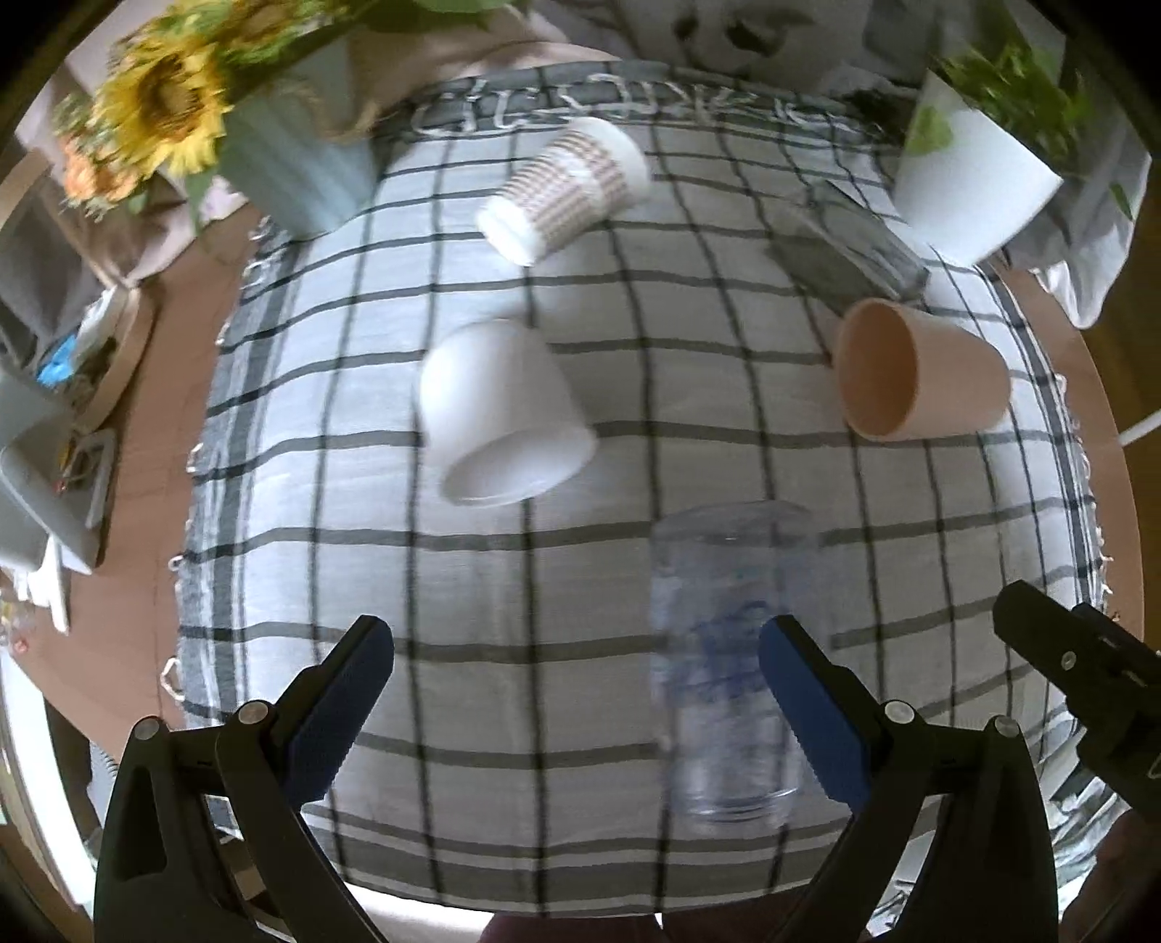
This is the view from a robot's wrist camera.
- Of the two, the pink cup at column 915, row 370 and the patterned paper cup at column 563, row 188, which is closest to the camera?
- the pink cup
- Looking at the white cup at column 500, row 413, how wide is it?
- 2.5 inches
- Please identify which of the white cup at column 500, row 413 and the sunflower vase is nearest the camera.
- the white cup
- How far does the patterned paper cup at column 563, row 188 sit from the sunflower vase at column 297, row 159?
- 7.8 inches
